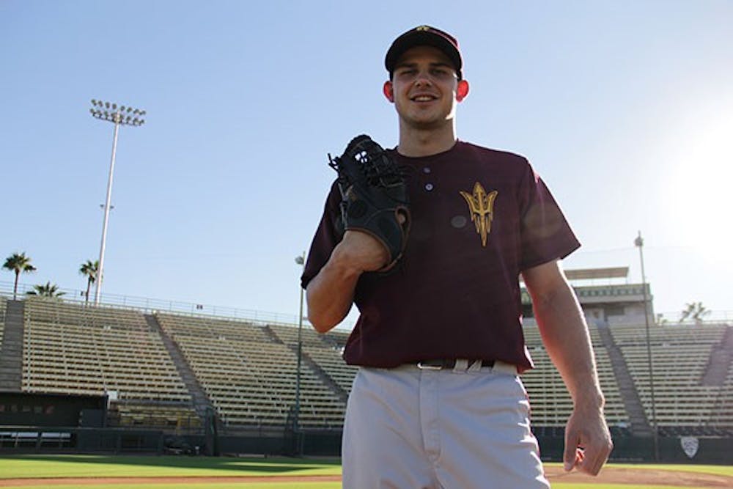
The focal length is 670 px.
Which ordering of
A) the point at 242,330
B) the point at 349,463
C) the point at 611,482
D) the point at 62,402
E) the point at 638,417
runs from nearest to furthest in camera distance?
1. the point at 349,463
2. the point at 611,482
3. the point at 62,402
4. the point at 638,417
5. the point at 242,330

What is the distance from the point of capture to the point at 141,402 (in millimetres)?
25531

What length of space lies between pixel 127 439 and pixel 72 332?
9932 millimetres

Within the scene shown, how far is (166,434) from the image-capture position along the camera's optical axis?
23250 millimetres

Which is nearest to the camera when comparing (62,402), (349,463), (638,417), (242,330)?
(349,463)

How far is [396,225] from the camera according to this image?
1.92 meters

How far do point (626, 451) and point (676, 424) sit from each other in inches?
171

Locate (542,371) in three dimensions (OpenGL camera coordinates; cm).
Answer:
(930, -669, -3553)

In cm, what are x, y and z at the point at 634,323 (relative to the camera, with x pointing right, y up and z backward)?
(1623, -480, -4078)

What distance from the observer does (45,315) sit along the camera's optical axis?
1224 inches

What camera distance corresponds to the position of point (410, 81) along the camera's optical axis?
7.30 ft

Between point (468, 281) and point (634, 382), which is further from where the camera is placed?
point (634, 382)

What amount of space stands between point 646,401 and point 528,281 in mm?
32577

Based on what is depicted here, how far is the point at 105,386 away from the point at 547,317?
26579mm

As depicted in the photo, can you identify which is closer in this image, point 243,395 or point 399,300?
point 399,300

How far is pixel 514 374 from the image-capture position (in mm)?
2020

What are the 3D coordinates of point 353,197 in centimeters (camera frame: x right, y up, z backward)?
(-4, 14, -197)

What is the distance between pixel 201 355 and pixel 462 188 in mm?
31070

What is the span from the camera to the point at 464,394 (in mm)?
1881

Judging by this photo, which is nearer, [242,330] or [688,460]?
[688,460]

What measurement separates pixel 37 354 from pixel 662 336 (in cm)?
3175

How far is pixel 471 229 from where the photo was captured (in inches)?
81.7

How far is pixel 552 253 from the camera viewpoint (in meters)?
2.20
